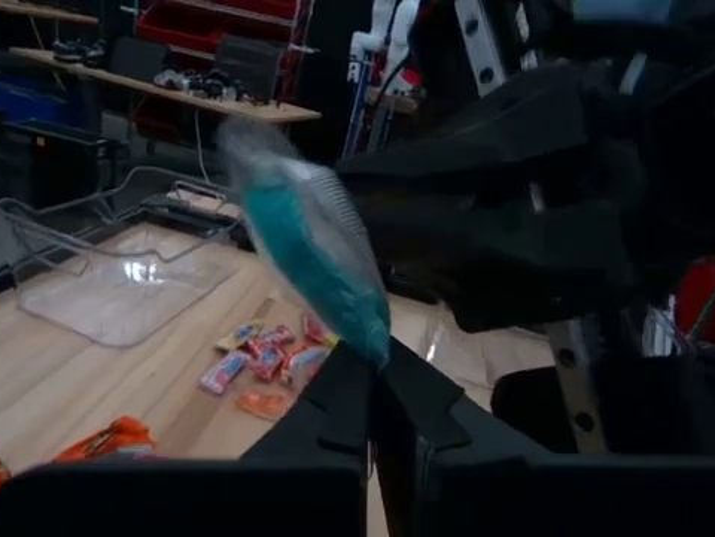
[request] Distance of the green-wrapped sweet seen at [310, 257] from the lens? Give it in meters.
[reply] 0.090 meters
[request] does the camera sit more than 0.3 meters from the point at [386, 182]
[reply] no
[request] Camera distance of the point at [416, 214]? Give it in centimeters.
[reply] 12.5 centimeters
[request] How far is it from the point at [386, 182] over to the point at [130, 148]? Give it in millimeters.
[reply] 3878 millimeters
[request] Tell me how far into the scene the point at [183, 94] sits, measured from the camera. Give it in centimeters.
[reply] 250.4 centimeters
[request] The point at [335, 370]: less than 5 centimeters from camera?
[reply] no
